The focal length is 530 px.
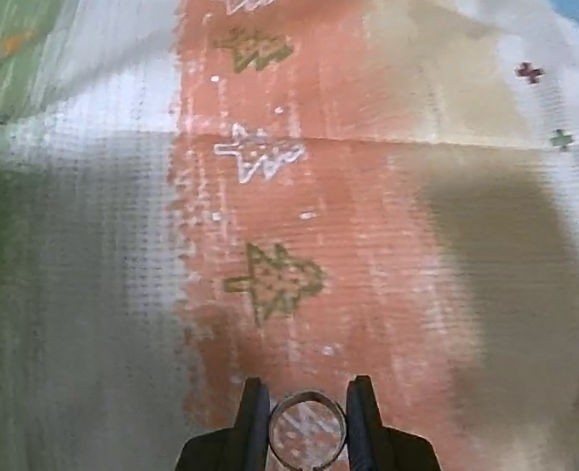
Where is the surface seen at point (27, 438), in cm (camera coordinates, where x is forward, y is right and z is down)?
(16.8, -9.9, 7.4)

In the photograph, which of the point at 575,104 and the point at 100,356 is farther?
the point at 575,104

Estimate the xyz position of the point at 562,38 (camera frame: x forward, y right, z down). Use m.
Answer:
(0.356, 0.214, -0.160)

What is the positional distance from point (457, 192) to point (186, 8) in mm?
194

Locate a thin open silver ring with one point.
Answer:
(306, 433)

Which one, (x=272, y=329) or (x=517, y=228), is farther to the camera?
(x=517, y=228)

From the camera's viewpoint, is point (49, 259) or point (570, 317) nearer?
point (49, 259)

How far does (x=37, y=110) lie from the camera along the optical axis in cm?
23.4

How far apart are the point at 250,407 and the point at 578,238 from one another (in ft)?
0.775

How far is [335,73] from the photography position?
0.289m

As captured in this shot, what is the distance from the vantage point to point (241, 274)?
0.721ft

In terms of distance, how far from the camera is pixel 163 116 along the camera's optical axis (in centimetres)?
24.9

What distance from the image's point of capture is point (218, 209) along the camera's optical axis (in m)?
0.233

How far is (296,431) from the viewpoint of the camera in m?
0.190

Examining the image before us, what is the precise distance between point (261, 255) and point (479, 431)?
0.121 meters

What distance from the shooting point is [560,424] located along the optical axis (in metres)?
0.209

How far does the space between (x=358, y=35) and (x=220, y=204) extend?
0.152 metres

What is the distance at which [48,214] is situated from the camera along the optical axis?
21.6 cm
